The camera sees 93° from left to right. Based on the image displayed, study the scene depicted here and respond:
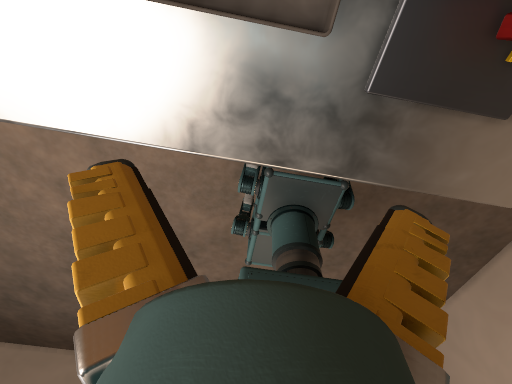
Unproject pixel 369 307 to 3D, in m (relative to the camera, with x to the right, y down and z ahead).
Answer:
(0.030, 0.030, 0.064)

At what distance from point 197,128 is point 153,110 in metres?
0.065

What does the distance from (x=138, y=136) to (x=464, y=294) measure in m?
2.481

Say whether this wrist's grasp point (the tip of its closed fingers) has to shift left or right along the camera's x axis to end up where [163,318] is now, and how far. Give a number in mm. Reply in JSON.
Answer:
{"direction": "left", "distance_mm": 19}

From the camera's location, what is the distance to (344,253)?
1.742 m

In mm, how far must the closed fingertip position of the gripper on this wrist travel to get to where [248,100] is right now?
258

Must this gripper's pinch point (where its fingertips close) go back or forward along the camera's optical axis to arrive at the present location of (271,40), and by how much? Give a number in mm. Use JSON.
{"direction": "forward", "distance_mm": 179}

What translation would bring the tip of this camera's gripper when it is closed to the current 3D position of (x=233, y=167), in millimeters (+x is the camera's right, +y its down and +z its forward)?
(-130, -147, 1262)

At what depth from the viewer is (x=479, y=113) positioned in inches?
12.73

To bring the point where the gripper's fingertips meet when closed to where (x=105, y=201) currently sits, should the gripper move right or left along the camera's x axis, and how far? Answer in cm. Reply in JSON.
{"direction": "left", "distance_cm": 5.1}

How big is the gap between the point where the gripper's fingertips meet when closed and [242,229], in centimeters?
95.4

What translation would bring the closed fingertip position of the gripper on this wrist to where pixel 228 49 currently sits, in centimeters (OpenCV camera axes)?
(-3.7, -18.5, 18.6)

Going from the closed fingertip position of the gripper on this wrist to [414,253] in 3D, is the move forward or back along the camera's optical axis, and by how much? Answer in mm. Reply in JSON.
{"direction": "back", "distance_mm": 34}

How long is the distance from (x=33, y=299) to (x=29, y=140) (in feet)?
5.778

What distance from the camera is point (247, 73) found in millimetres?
318

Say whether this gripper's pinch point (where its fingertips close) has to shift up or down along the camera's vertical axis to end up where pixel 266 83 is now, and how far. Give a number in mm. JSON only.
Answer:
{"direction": "up", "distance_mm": 152}

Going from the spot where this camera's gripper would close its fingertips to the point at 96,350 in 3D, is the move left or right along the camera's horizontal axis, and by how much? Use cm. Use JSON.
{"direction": "left", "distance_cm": 3.2}

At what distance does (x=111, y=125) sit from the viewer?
366 mm

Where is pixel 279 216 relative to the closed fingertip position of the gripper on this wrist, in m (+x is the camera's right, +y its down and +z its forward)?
(0.083, 0.082, 0.775)

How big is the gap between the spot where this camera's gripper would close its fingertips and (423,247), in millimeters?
66
